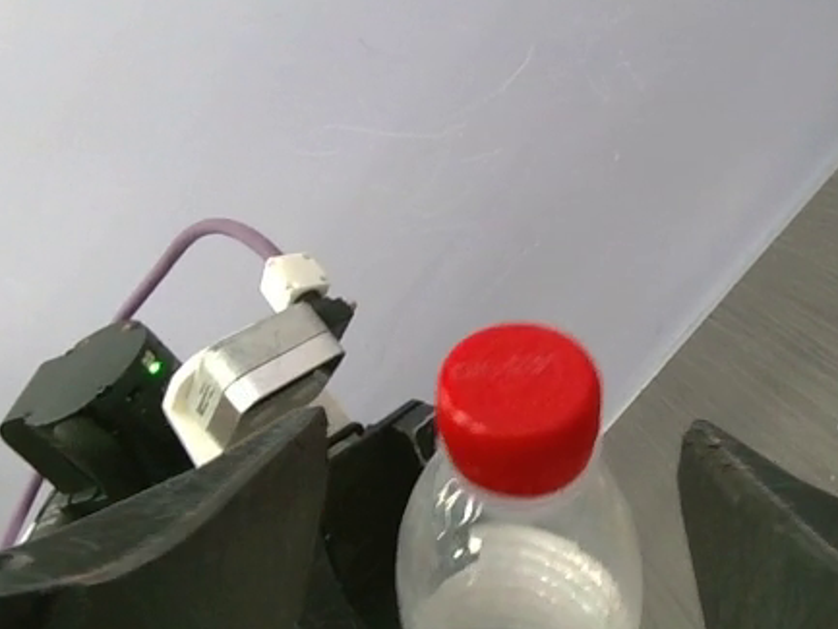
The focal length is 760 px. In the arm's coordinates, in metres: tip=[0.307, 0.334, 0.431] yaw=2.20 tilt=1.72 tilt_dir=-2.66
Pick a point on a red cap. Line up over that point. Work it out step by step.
Red cap: at (517, 386)
Going straight down, the gripper lands at: (499, 429)
Offset right in the picture ≈ 0.011 m
Offset up in the picture ≈ -0.002 m
Picture right, in the arm's axes = (cos(yaw), sin(yaw)) = (cos(2.20), sin(2.20)) = (-0.589, 0.808)
Picture up, in the arm's axes = (-sin(yaw), cos(yaw)) = (-0.808, -0.589)
Move = offset right × picture right + offset up × picture up = 0.011 × (-0.589, 0.808) + (-0.002) × (-0.808, -0.589) = (-0.005, 0.010) m
Goal = tip + move = (0.307, 0.334) + (-0.005, 0.010) = (0.302, 0.344) m
Distance to move = √((-0.005)² + 0.010²) = 0.011 m
Already lined up (within 0.02 m)? 0.011 < 0.02, so yes
